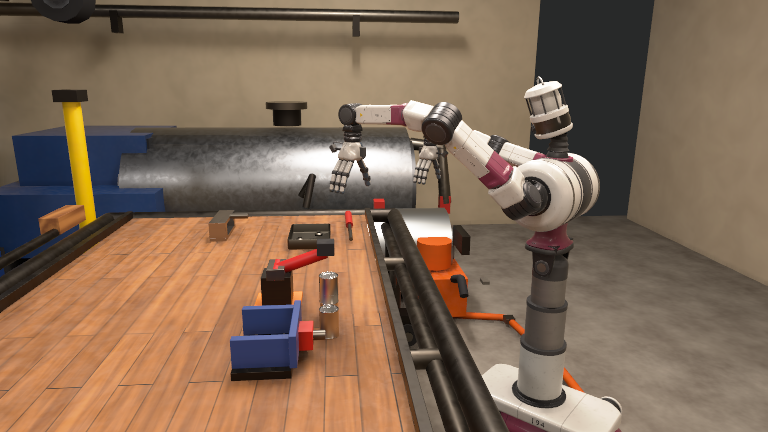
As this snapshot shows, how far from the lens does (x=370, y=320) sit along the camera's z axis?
1.780 metres

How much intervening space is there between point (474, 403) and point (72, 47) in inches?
229.30

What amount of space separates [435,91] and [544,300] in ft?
14.564

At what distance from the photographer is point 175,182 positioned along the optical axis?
4.444m

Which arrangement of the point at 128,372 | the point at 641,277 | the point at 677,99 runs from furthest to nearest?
the point at 677,99 → the point at 641,277 → the point at 128,372

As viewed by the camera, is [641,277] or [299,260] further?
[641,277]

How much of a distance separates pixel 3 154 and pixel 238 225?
4.382 m

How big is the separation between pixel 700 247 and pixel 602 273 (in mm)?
1356

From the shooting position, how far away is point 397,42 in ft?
19.006

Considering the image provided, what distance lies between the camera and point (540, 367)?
1.900 metres

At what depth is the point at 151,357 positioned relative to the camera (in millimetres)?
1536

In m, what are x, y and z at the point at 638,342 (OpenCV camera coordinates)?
(1.706, 0.848, 3.567)

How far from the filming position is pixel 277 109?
4.716 meters

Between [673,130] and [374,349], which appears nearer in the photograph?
[374,349]

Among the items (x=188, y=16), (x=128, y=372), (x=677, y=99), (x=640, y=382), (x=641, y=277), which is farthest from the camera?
(x=677, y=99)

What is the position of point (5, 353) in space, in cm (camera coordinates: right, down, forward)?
(-110.3, 40.1, 155.1)

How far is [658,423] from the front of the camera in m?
2.729

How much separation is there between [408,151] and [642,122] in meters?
3.364

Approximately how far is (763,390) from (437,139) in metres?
2.764

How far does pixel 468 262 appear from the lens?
5086 millimetres

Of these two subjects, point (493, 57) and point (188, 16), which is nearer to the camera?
point (188, 16)

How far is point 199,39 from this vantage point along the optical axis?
5600 mm

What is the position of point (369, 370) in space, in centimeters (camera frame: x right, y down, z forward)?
(-4.0, 42.9, 147.7)
